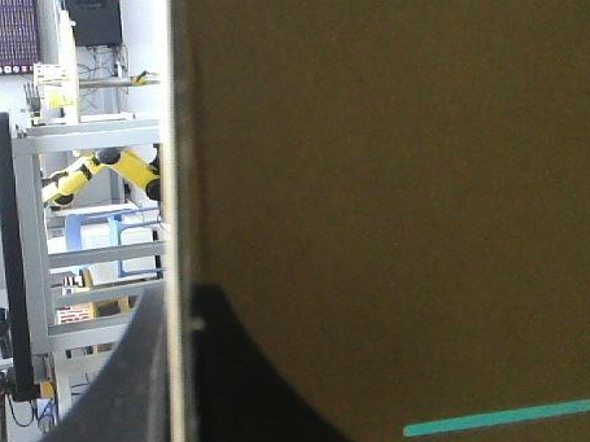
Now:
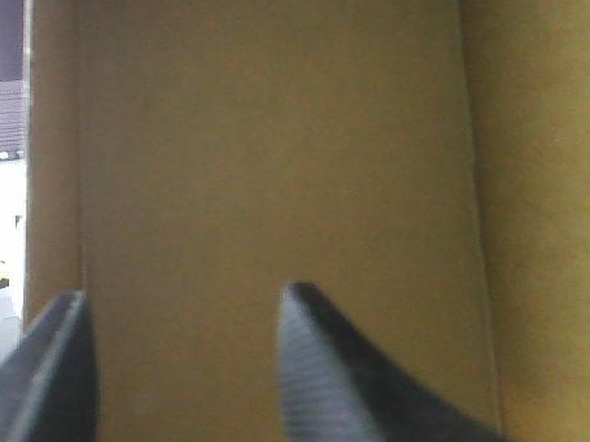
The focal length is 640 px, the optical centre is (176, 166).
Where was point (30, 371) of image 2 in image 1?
on the gripper
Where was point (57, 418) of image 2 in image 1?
on the gripper
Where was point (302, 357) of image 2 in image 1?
on the gripper
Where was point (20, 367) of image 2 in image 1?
on the gripper
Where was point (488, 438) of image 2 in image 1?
on the gripper
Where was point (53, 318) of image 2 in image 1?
on the gripper
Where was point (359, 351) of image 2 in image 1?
on the gripper
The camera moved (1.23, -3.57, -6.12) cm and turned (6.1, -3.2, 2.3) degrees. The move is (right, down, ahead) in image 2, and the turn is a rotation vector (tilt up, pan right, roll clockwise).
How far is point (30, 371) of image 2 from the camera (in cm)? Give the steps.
Same point in image 1: it moves with the camera, so can't triangulate
Depth: about 8.8 cm
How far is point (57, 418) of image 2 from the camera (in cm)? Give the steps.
Same point in image 1: it moves with the camera, so can't triangulate
Depth: about 9.1 cm
